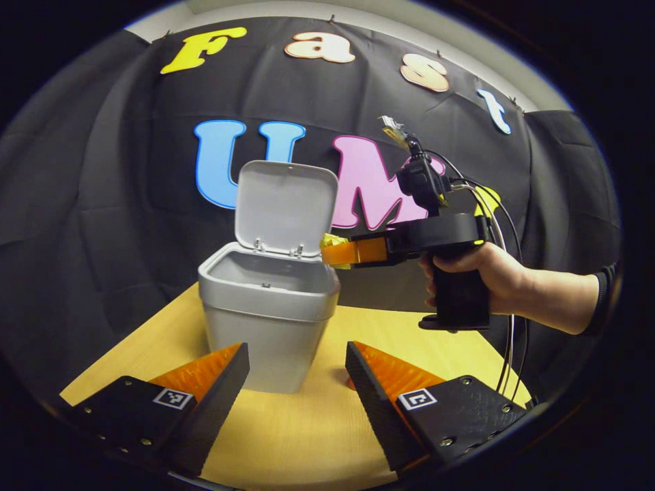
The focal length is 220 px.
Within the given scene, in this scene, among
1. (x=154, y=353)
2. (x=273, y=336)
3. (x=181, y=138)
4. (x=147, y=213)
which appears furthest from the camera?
(x=147, y=213)

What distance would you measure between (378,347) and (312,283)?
1.081 ft

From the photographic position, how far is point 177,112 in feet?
1.50

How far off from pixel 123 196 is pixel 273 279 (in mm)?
654

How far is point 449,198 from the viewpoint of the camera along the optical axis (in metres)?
0.63

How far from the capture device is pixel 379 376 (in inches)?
3.72

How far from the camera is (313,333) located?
0.29 meters

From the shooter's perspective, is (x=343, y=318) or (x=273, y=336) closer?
(x=273, y=336)

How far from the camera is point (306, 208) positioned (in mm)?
429

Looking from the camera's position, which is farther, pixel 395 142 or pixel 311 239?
pixel 395 142

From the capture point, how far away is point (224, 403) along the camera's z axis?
0.08 metres

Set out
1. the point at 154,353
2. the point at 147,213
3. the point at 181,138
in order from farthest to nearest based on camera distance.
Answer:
the point at 147,213 > the point at 181,138 > the point at 154,353

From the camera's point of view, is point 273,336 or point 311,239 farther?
point 311,239

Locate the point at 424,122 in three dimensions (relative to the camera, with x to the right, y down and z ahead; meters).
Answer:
(0.334, -0.452, 0.555)

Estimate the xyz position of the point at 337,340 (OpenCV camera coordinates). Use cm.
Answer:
(3.6, 31.1, 57.7)

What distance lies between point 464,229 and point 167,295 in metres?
0.98

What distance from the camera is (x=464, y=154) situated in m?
0.58

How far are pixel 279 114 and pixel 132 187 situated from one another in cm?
58.0

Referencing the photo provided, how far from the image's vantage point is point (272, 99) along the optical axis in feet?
1.65

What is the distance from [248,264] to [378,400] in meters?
0.43

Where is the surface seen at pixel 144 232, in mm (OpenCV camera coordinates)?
(-667, -63, 593)

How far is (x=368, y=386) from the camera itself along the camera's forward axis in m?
0.09

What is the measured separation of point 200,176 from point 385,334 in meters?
0.81
